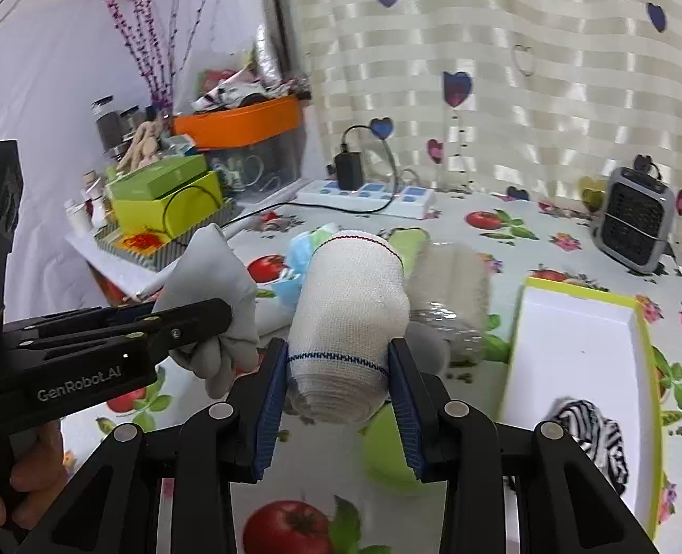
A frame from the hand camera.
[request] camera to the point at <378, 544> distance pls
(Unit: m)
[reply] 0.14 meters
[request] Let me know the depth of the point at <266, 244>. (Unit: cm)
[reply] 44 centimeters
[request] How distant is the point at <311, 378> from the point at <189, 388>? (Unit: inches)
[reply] 8 inches
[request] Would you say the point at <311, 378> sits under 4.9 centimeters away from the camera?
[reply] no
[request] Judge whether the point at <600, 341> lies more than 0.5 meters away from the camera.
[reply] no
